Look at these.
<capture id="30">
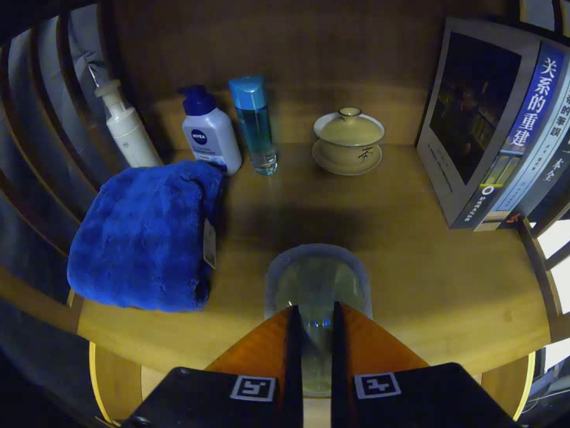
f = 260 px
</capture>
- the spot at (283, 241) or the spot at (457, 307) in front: The spot at (457, 307).
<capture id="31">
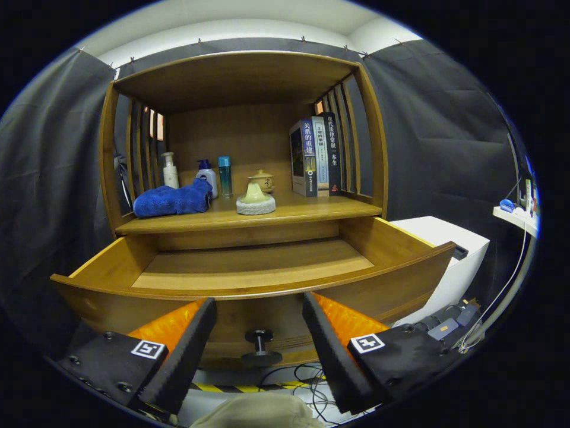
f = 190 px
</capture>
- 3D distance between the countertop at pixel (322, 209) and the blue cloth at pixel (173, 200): 11 inches.
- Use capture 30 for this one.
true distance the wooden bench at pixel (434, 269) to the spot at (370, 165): 6 inches.
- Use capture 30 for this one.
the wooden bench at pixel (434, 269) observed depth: 8 inches.
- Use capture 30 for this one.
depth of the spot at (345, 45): 8 inches.
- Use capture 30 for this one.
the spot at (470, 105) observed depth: 6 inches.
